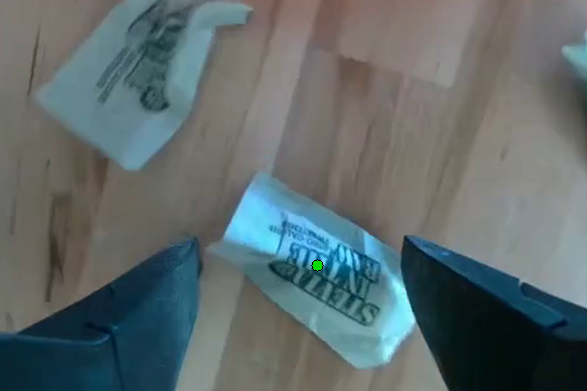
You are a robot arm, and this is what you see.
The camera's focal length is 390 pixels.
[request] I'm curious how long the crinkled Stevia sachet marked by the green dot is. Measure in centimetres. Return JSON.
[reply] {"estimate_cm": 5.9}
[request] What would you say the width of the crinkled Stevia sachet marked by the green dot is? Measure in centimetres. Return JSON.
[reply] {"estimate_cm": 3.0}
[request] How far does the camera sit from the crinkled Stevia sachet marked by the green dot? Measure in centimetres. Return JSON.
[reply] {"estimate_cm": 10.2}
